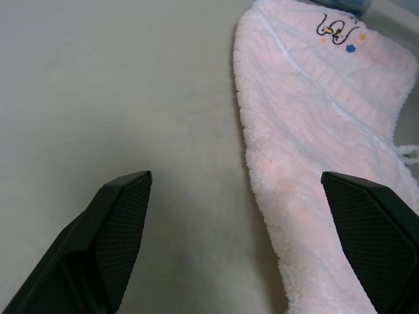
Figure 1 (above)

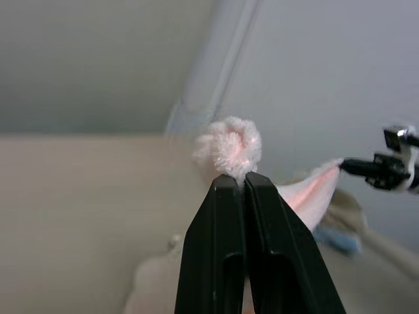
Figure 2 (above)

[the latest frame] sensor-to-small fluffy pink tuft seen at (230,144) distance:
10cm
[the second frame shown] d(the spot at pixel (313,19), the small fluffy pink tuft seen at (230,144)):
93cm
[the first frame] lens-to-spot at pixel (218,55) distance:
25cm
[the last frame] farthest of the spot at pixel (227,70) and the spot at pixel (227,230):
the spot at pixel (227,70)
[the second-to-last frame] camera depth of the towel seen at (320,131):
21cm
